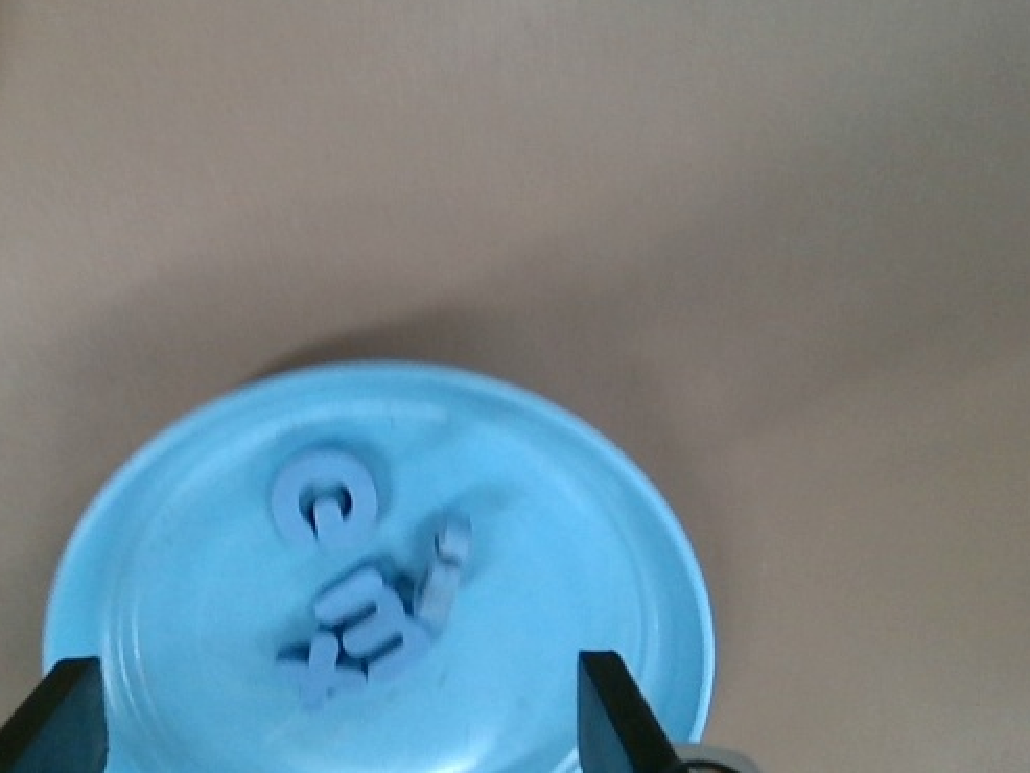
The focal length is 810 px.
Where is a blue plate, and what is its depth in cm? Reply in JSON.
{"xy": [439, 767], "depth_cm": 26.8}
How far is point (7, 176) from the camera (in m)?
0.23
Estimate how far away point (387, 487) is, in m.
0.24
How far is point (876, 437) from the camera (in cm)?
25.0
